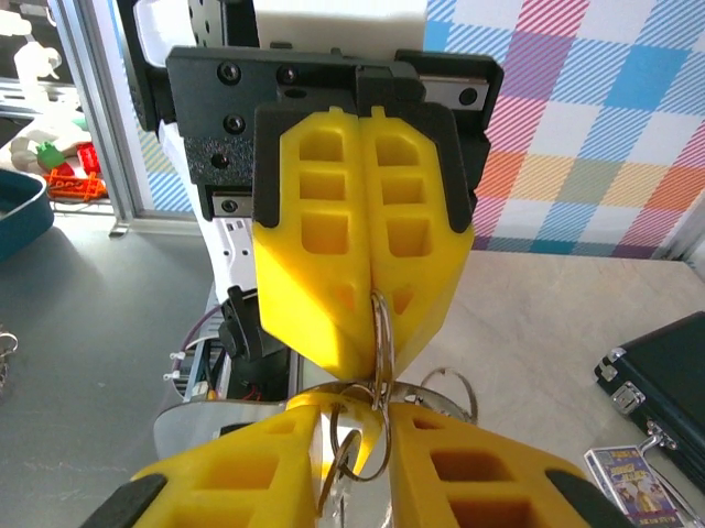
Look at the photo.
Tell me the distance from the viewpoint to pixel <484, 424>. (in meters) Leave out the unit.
0.512
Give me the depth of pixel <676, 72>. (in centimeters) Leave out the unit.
62.3
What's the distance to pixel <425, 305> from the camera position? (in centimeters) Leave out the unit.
9.0
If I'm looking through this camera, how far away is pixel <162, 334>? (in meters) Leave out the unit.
0.555
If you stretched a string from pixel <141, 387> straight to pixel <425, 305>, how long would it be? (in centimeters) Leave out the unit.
50.0
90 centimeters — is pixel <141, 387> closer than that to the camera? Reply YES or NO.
YES
